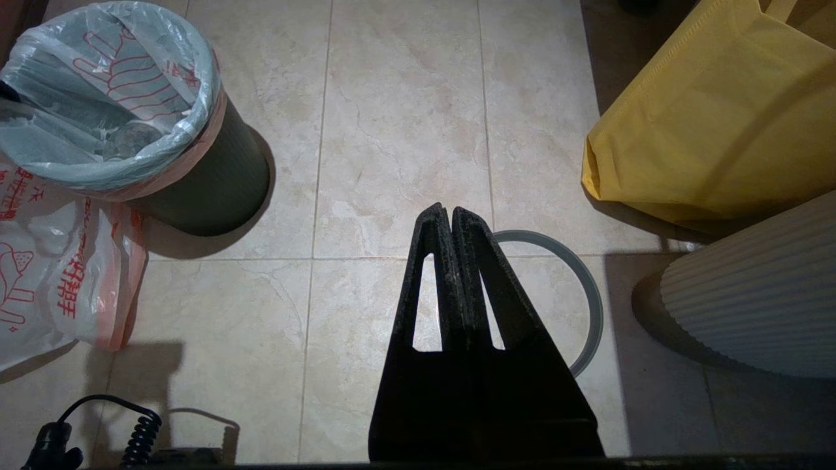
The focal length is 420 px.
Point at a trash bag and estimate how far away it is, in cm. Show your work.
Pixel: (112, 74)
Edges: (21, 97), (217, 97)
Size in the image = 217 - 21 = 196 px
Actual size ≈ 24.4 cm
Depth = focal length * actual size / size in the image = 420 * 24.4 / 196 = 52.3 cm
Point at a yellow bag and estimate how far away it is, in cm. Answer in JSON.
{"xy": [709, 151], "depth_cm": 51.3}
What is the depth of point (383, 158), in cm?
75.3
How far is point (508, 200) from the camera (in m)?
0.727
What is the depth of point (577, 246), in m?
0.701
